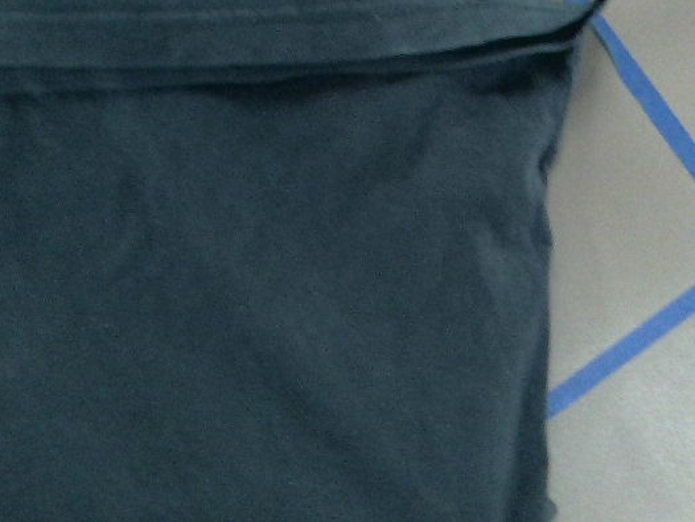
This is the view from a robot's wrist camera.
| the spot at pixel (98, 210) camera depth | 27.3 centimetres. |
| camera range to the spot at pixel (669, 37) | 27.1 centimetres. |
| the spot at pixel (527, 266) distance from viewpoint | 26.7 centimetres. |
